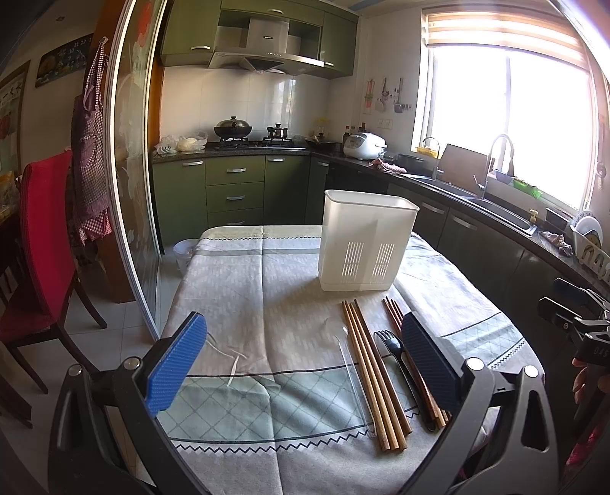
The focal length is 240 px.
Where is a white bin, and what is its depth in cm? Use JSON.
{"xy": [367, 229], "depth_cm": 33.3}
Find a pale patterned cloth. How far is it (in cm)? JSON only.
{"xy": [265, 406], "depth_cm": 20.4}
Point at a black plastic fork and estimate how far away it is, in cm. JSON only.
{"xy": [392, 342], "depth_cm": 29.0}
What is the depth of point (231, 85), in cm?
171.8
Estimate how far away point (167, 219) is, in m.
1.580
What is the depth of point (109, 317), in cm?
102.5
